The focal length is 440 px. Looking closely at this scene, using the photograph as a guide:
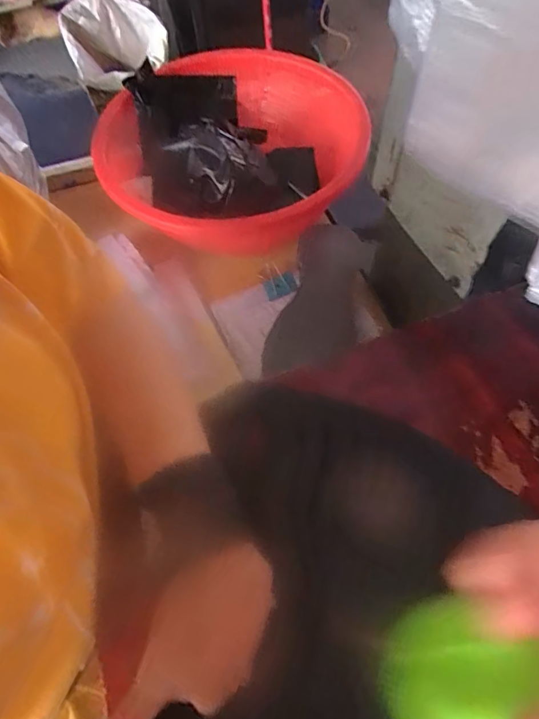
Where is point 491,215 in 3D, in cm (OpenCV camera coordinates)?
(17.9, -11.6, 35.4)

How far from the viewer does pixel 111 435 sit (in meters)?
0.258

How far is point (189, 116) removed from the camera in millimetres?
735

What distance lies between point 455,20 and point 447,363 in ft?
0.731

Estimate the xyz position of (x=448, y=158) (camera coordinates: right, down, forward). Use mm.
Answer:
(118, -133, 290)

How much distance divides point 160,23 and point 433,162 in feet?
5.834

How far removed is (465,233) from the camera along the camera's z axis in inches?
15.45

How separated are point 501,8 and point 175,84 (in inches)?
25.73

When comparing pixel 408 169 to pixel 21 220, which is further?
pixel 408 169

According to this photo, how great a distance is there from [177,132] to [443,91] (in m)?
0.554

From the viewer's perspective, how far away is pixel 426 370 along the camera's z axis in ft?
1.145

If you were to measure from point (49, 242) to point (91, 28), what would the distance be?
75.54 inches

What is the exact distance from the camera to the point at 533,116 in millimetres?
242

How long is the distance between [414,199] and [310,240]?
0.669ft

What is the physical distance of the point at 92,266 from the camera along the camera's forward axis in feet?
0.953

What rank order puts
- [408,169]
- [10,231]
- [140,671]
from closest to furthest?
[140,671], [10,231], [408,169]

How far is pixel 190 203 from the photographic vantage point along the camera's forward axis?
0.680m

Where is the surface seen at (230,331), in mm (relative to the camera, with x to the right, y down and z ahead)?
(-56, -41, 628)

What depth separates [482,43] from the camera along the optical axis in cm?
24.5

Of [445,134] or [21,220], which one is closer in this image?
[21,220]

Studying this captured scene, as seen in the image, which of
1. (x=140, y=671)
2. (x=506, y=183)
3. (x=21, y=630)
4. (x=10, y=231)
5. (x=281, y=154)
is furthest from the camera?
(x=281, y=154)

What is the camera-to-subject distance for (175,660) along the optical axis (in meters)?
0.220

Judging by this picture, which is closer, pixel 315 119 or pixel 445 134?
pixel 445 134
